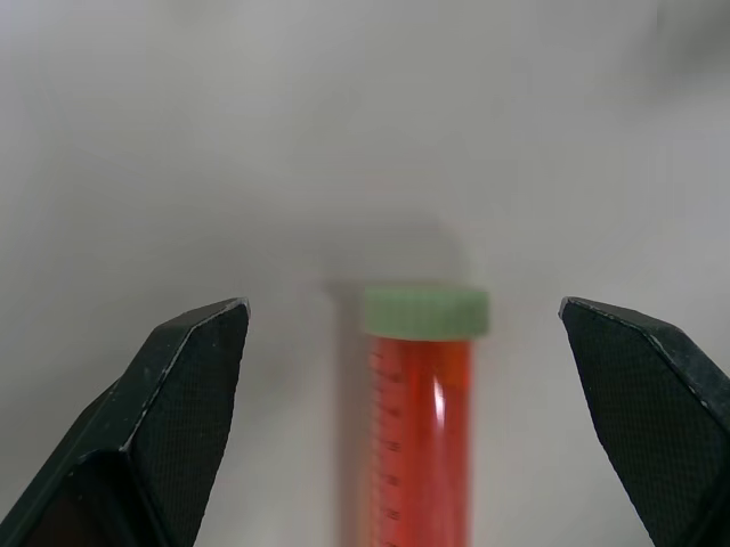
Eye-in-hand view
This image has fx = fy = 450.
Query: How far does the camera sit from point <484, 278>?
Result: It's about 13.2 centimetres away.
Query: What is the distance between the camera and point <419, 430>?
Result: Looks like 11.6 centimetres.
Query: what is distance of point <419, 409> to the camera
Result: I'd estimate 11.5 centimetres.
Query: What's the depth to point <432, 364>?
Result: 11.4 centimetres or so.
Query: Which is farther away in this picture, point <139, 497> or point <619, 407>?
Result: Point <619, 407> is deeper.
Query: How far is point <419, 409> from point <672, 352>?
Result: Close to 6.2 centimetres.
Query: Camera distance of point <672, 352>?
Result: Point <672, 352> sits about 6.7 centimetres away.
